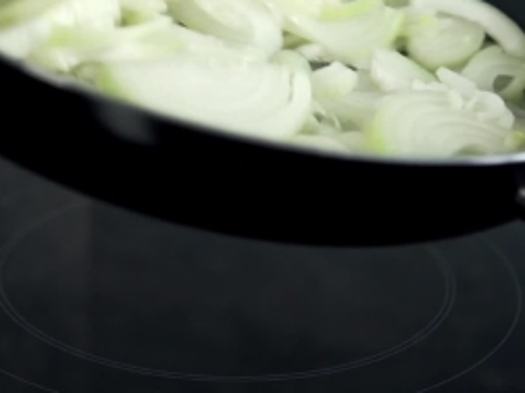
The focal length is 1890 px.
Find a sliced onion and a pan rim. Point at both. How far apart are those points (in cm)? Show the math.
Sliced onion: pixel (215, 92), depth ≈ 63.4 cm
Pan rim: pixel (184, 123), depth ≈ 56.2 cm
Gap in the image plane ≈ 1.1 cm
Depth gap = 63.4 - 56.2 = 7.2 cm
Distance = sqrt(gap in the image plane^2 + depth gap^2) = sqrt(1.1^2 + 7.2^2) = 7.3 cm
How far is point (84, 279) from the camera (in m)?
0.766
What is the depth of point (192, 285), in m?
0.762
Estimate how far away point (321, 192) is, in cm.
57.1
